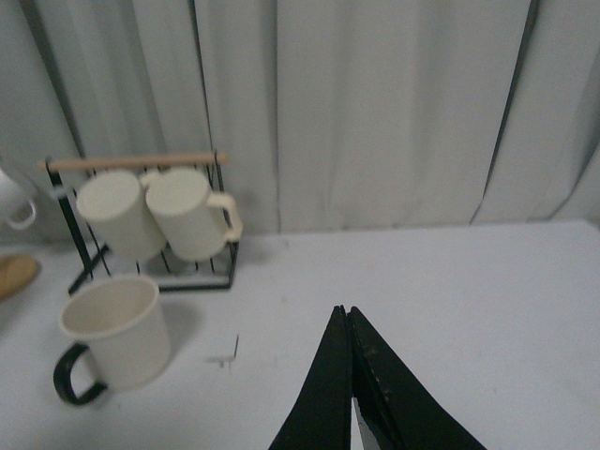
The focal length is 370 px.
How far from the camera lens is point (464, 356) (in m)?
0.41

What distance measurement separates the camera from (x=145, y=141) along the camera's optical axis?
1.746 ft

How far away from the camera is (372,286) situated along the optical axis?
0.53 meters

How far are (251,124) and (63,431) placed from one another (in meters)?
0.41

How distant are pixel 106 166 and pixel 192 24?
0.689 ft

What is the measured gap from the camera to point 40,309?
50.2cm

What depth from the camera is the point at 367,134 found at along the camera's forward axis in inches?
21.39

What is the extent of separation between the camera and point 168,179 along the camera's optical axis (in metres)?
0.45

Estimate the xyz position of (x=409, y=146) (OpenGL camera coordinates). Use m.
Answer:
(0.163, 0.124, -0.559)

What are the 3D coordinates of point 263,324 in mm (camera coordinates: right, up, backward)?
(-46, -119, -466)

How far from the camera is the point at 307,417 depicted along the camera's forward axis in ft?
0.21

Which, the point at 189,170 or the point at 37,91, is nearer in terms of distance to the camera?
the point at 189,170

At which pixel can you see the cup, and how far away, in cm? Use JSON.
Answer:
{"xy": [117, 330], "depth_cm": 33.8}

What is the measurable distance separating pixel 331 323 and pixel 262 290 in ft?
1.47

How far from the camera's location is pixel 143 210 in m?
0.44

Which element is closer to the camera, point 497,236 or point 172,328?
point 172,328

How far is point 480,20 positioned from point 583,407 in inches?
17.55

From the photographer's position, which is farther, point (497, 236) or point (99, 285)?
point (497, 236)
